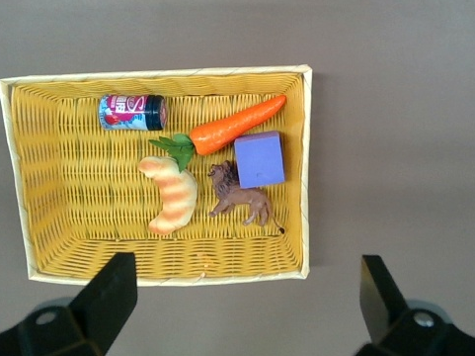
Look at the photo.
the purple block located at (x=259, y=151) along-axis distance ahead of gripper = 33.4 centimetres
